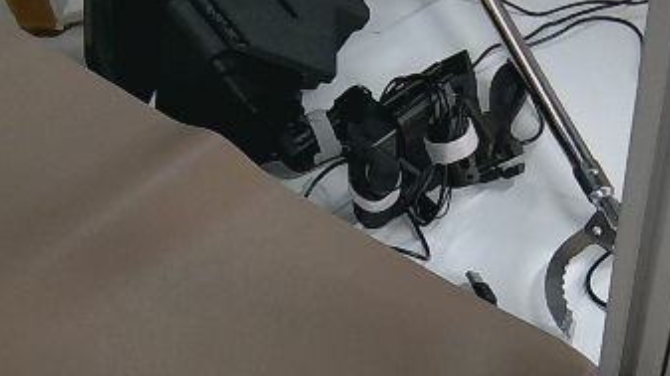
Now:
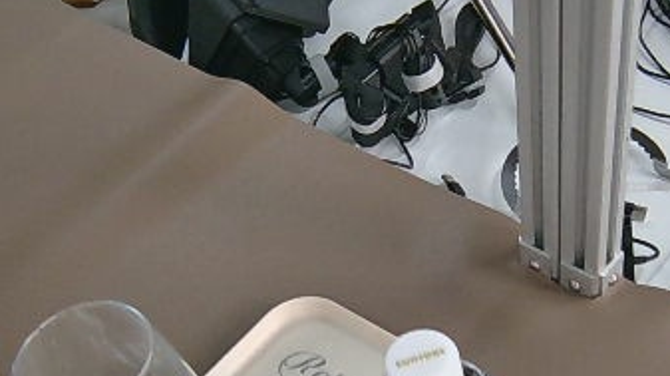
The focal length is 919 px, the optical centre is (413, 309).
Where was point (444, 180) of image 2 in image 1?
[469, 279]
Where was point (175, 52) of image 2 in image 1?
[141, 94]
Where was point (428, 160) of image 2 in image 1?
[449, 251]
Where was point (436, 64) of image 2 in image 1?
[470, 131]
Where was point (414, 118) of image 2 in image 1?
[435, 196]
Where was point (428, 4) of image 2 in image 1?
[462, 57]
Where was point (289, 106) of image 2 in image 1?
[277, 170]
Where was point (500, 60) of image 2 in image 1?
[544, 133]
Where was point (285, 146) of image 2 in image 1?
[265, 221]
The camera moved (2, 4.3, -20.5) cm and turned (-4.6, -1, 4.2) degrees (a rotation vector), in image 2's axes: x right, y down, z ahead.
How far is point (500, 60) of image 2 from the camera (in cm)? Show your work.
In image 1: (544, 133)
Lens distortion: small
Corrected for the turn = (544, 133) rotated by (4.6, 1, -4.2) degrees = (547, 45)
Shift in x = 547 - 500 = 47 px
Pixels from centre = 547 - 413 = 134 px
Depth = (focal length * move right - pixels from centre * move ahead) / shift = (919 * 2 - 134 * (-20.5)) / 47 = (1838 - (-2747)) / 47 = 4585 / 47 = 97.6 cm
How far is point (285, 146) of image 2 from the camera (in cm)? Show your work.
In image 1: (265, 221)
Lens distortion: small
Corrected for the turn = (265, 221) rotated by (4.6, 1, -4.2) degrees = (271, 157)
Shift in x = 271 - 285 = -14 px
Pixels from centre = 271 - 413 = -142 px
Depth = (focal length * move right - pixels from centre * move ahead) / shift = (919 * 2 - (-142) * (-20.5)) / (-14) = (1838 - 2911) / (-14) = -1073 / (-14) = 76.6 cm
